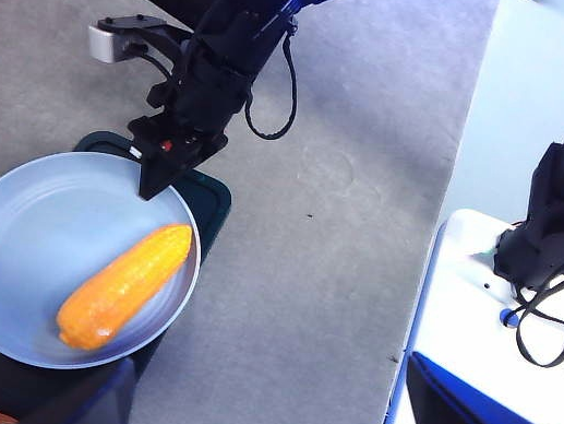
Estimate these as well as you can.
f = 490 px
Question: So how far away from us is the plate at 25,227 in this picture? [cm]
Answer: 45.1 cm or so.

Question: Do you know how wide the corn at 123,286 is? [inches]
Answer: That'd be about 1.8 in.

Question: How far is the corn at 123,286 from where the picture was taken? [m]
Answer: 0.402 m, roughly.

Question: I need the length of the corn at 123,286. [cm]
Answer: I'd put the corn at 123,286 at 13.9 cm.

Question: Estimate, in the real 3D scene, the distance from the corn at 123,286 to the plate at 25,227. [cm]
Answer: Looks like 12.5 cm.

